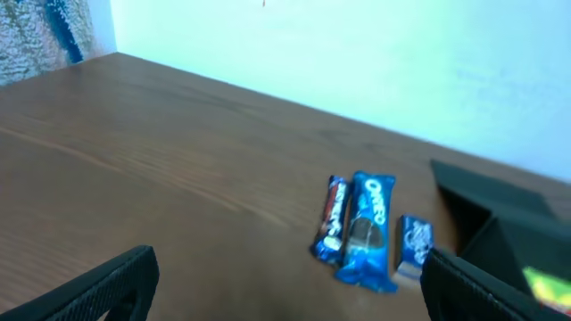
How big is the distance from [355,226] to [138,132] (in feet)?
1.122

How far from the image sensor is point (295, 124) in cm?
55.7

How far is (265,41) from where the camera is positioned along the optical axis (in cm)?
59.7

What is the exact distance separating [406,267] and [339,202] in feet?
0.331

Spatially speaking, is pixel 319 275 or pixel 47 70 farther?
pixel 47 70

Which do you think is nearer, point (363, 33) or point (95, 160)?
point (95, 160)

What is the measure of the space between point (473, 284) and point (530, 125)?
67.0 centimetres

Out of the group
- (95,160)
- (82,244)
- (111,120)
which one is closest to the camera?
(82,244)

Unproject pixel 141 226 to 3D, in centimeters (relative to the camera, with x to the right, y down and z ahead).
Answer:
(-15.4, 6.9, 30.4)

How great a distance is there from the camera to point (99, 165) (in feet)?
1.192

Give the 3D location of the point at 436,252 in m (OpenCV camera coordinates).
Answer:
(0.046, 0.029, 0.090)

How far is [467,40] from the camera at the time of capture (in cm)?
51.8

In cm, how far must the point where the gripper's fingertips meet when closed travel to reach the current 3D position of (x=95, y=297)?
5.2

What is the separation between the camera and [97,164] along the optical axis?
1.194ft

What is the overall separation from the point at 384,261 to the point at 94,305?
269 millimetres

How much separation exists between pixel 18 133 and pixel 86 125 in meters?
0.077

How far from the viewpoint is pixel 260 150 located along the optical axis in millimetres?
463

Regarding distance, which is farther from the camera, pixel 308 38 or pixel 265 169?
pixel 308 38

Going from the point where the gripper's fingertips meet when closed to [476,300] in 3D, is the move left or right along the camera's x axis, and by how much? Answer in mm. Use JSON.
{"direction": "right", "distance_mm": 47}

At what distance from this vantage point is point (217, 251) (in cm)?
29.8

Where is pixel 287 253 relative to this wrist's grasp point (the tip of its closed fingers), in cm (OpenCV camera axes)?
(0.1, 6.7, 21.8)

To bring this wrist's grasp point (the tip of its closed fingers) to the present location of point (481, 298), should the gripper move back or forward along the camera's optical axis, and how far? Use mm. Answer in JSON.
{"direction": "back", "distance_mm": 27}

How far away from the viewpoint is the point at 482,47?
1.704 ft

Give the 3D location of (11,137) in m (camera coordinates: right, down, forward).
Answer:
(-0.360, -0.030, 0.373)

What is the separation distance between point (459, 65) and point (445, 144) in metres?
0.165

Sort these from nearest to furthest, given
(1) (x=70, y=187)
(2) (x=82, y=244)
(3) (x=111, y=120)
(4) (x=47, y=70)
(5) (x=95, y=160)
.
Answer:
(2) (x=82, y=244)
(1) (x=70, y=187)
(5) (x=95, y=160)
(3) (x=111, y=120)
(4) (x=47, y=70)

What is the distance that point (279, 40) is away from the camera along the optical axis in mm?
590
